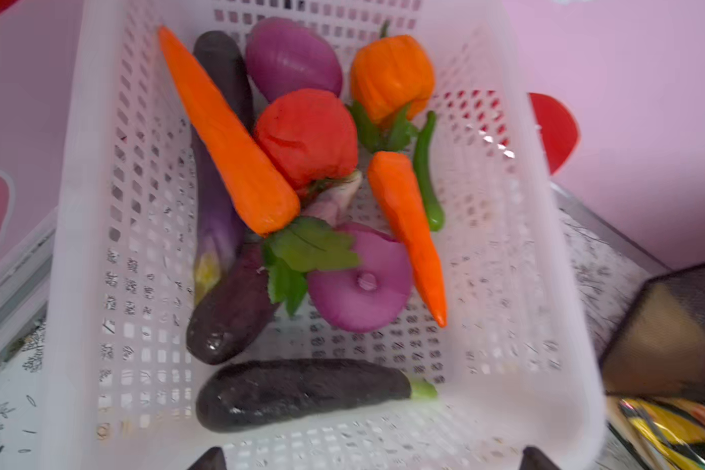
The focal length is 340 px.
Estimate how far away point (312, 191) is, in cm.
24.8
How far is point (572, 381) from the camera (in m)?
0.20
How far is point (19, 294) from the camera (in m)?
0.24
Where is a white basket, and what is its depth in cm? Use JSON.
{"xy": [77, 217], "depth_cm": 14.8}
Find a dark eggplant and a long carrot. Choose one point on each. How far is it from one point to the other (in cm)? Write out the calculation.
Dark eggplant: pixel (304, 392), depth ≈ 20.9 cm
Long carrot: pixel (229, 132), depth ≈ 21.1 cm
Difference across the image ≈ 15.8 cm
Depth difference = 21.1 - 20.9 = 0.2 cm
Total distance = √(difference across the image² + depth difference²) = √(15.8² + 0.2²) = 15.8 cm
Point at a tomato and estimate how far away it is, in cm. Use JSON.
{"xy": [309, 135], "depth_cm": 22.2}
